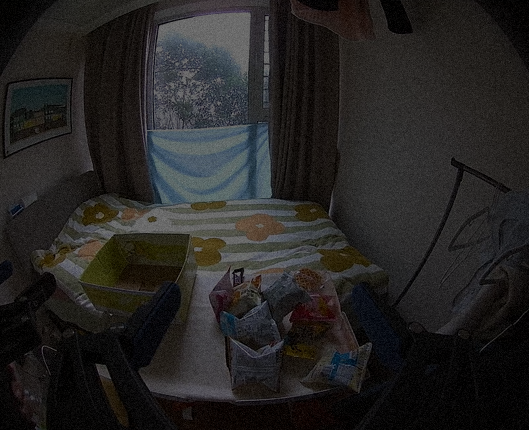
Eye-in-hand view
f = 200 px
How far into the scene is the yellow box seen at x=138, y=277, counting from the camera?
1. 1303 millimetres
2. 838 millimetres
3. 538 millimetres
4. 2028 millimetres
3.
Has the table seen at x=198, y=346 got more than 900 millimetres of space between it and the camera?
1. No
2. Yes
1.
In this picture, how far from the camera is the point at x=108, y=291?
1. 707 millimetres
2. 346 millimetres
2.
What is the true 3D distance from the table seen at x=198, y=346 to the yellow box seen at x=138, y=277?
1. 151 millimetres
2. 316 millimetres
2.
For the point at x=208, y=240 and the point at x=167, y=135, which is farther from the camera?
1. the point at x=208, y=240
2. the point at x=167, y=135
2.
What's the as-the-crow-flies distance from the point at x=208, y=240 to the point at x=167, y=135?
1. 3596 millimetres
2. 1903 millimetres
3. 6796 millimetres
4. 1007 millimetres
4.
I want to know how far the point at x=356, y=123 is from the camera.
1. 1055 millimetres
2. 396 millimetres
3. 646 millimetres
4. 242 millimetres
1.
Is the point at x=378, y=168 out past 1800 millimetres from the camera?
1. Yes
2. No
2.
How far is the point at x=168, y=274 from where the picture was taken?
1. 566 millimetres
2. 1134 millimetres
1.
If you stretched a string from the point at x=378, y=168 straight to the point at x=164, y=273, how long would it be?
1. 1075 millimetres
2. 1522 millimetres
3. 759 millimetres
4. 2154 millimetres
1.
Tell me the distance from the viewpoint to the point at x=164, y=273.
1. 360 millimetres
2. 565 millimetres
2.
